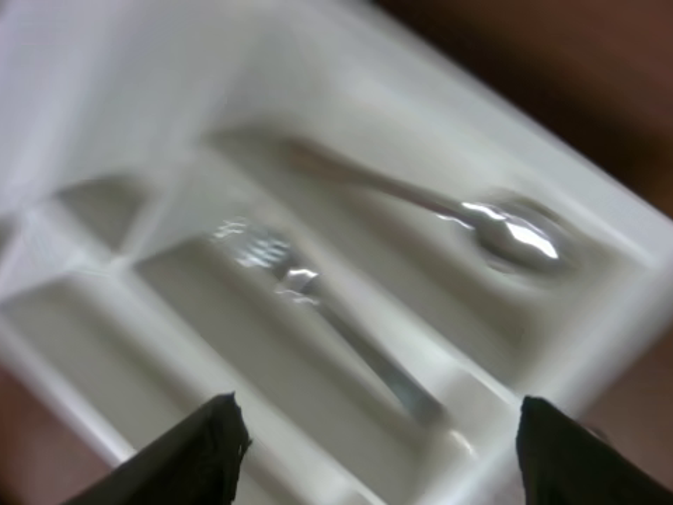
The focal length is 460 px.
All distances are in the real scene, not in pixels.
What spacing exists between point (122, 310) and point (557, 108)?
1.129 feet

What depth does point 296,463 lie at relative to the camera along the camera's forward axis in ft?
1.10

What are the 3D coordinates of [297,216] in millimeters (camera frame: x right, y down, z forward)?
(-24, -23, 293)

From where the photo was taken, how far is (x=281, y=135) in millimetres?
314

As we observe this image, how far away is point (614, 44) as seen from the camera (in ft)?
0.79

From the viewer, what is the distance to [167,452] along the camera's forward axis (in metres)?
0.07

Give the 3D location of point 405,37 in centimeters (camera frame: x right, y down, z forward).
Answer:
(3.7, -11.5, 23.9)

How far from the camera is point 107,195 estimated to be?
0.36 m

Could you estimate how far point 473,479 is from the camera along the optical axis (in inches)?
9.76

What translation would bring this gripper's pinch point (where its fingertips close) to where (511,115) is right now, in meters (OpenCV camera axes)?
(0.078, -0.102, 0.123)

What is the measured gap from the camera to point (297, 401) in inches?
11.66

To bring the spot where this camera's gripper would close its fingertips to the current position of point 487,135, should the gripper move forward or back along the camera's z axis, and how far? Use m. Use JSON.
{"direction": "forward", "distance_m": 0.130}

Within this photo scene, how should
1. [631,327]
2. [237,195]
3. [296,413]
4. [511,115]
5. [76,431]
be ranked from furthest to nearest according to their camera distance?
[76,431]
[237,195]
[296,413]
[631,327]
[511,115]

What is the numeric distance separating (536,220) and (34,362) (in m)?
0.35

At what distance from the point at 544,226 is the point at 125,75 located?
297mm

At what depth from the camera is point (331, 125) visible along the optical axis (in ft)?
0.99

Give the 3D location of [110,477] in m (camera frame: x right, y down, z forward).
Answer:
(-0.031, 0.031, 0.065)

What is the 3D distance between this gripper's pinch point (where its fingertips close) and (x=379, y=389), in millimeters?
221

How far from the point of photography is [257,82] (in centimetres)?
28.7

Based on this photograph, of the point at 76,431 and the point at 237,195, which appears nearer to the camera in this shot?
the point at 237,195

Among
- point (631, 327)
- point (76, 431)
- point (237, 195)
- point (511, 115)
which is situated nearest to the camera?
point (511, 115)

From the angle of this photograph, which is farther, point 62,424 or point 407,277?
point 62,424

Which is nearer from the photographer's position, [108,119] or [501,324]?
[501,324]

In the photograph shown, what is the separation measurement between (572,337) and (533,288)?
36mm

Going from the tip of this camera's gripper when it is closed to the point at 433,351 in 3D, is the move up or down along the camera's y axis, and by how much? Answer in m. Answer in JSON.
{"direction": "down", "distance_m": 0.030}

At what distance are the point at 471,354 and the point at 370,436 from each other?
9.5 centimetres

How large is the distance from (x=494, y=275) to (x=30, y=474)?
17.52 inches
